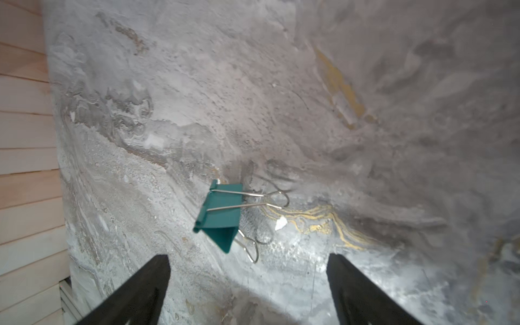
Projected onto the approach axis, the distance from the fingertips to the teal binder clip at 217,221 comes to 1.7cm.
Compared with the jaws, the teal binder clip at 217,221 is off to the left.
